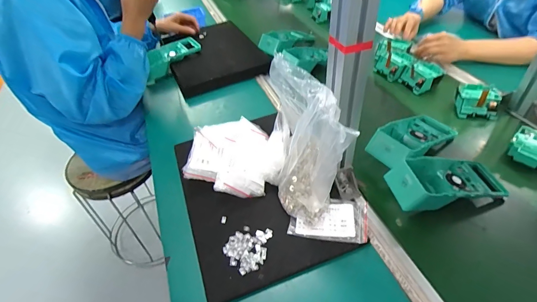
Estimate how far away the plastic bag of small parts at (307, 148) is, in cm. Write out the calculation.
Endpoints: (302, 68), (314, 223)
Physical size ≈ 23.0 cm
Size in the image = √((314 - 302)² + (223 - 68)²) = 155 px
Focal length ≈ 310 px
Depth = focal length × physical size / size in the image = 310 × 23.0 / 155 = 46.0 cm
